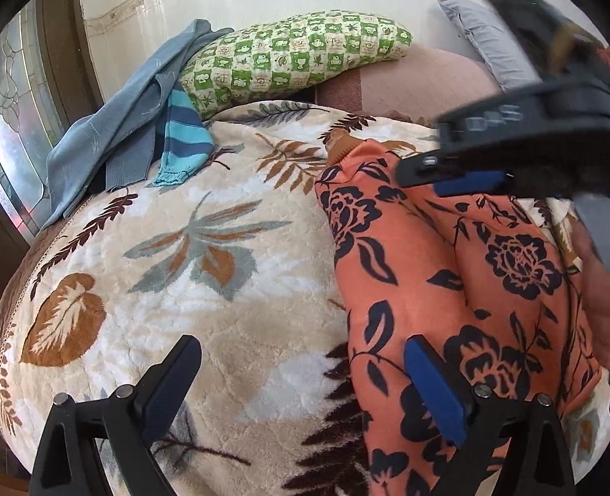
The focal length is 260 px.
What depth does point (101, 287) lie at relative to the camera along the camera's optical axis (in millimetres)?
191

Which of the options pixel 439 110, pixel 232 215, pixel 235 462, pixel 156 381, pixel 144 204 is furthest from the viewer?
pixel 439 110

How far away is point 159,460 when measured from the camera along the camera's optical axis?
0.317 ft

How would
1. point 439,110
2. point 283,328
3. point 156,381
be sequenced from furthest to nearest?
point 439,110
point 283,328
point 156,381

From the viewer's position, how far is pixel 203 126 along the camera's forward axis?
38.8cm

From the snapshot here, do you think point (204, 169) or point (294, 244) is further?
point (204, 169)

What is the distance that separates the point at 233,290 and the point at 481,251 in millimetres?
191

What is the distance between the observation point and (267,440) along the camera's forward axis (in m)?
0.113

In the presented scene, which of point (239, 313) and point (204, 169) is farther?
point (204, 169)

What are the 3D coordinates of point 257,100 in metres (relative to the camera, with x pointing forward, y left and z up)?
(0.459, 0.097, 0.309)

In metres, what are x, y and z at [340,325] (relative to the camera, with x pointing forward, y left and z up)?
(0.168, -0.025, -0.053)

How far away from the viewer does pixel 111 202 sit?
30.8 centimetres

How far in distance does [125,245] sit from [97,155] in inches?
8.58

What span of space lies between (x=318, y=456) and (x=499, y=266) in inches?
6.78

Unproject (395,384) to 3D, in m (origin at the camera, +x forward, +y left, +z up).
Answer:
(0.101, -0.043, -0.063)

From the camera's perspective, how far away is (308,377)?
0.141 meters

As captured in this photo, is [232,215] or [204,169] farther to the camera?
[204,169]

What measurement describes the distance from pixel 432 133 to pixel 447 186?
1.156 feet

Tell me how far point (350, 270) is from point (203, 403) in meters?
0.126

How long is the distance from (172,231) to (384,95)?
0.525 meters

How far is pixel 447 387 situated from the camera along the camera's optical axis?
6.7 centimetres

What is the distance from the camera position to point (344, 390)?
134mm

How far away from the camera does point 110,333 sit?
0.516ft
